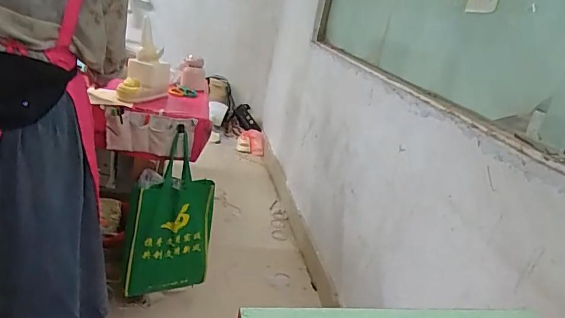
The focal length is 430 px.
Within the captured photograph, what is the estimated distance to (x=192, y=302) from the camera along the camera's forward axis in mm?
1671

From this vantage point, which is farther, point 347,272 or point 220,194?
point 220,194

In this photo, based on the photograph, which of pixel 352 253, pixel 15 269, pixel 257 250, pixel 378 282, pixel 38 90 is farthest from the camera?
pixel 257 250

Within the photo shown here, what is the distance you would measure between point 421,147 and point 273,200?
1.489 metres

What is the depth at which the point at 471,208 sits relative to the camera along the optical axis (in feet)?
3.399

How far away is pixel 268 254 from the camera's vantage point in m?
2.082

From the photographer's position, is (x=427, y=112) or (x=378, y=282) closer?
(x=427, y=112)

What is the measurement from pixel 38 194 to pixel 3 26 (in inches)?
14.52

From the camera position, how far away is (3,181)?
38.12 inches

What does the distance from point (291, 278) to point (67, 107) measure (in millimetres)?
1276

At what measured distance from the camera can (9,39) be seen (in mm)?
917

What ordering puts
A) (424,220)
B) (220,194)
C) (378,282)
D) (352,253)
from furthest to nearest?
(220,194) → (352,253) → (378,282) → (424,220)

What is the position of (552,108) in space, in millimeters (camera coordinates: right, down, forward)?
(575, -107, 915)

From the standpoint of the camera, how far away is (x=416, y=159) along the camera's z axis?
1.301 meters

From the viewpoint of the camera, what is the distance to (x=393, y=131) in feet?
4.969

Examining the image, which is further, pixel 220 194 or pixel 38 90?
pixel 220 194

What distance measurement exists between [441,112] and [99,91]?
3.572ft

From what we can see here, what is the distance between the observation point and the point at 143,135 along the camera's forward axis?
138.8cm

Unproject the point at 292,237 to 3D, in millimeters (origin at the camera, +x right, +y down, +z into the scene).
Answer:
(51, 416, 2266)

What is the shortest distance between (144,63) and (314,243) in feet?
3.604

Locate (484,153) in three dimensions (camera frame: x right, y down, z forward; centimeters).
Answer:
(47.1, -1.3, 100.0)

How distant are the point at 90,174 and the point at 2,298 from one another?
37.4 centimetres

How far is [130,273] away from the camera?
146.1cm
